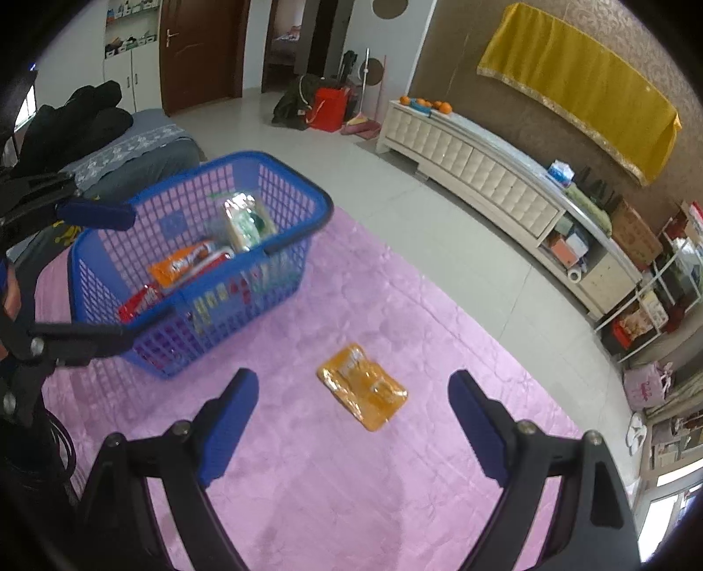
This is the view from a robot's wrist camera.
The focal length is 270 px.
So how far away from us is pixel (353, 441) in this picture?
Approx. 8.8 inches.
Pixel (499, 192) and the pink cloth located at (308, 483): which is further from the camera?
Pixel (499, 192).
how far apart pixel (353, 441) and the pink cloth located at (308, 483)
Approx. 2.3 inches.
What's the distance to pixel (565, 222) from the camera position?
Approx. 36.1 inches.
Distance of pixel (165, 342) from the lens?
Approx. 6.9 inches.
Give the depth of pixel (338, 509) relative to the camera.
Approx. 7.3 inches.
Which is farther from the spot the photo was taken from, pixel (284, 244) or pixel (364, 302)?
Pixel (364, 302).
